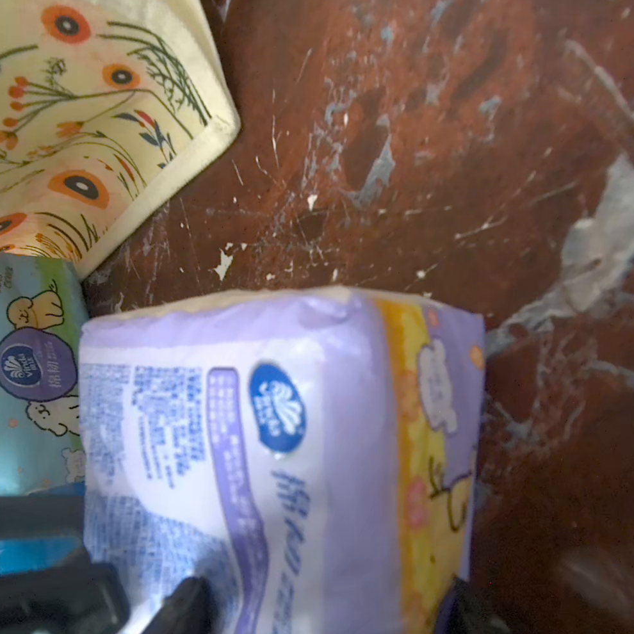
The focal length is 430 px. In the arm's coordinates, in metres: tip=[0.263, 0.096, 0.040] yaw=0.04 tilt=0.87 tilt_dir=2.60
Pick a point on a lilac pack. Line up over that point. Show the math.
Lilac pack: at (280, 415)
Where the gripper would land: (321, 596)
Offset right in the picture ≈ 0.014 m, ignoring height (the point only appears left of the landing spot because of the viewpoint)
Offset up in the picture ≈ 0.041 m
Picture right, in the arm's axes = (cos(yaw), sin(yaw)) = (cos(0.04), sin(0.04)) = (0.999, 0.040)
Picture up, in the arm's axes = (-sin(yaw), cos(yaw)) = (-0.040, 0.999)
Move = offset right * picture right + offset up * picture up = 0.014 * (0.999, 0.040) + 0.041 * (-0.040, 0.999) = (0.012, 0.042) m
Target = tip + move = (0.263, 0.096) + (0.012, 0.042) = (0.275, 0.138) m
Length of the move = sqrt(0.012^2 + 0.042^2) = 0.044 m
Lined up before moving (within 0.02 m)? 0.044 >= 0.02, so no
